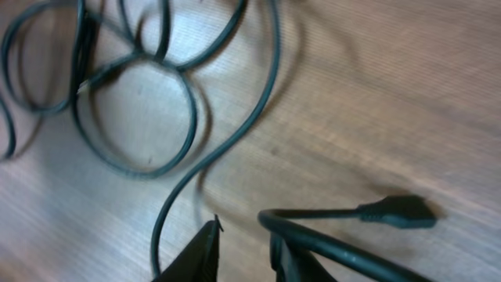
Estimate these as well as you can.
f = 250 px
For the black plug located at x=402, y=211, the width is 20 millimetres.
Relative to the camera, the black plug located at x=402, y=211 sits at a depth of 162 millimetres.
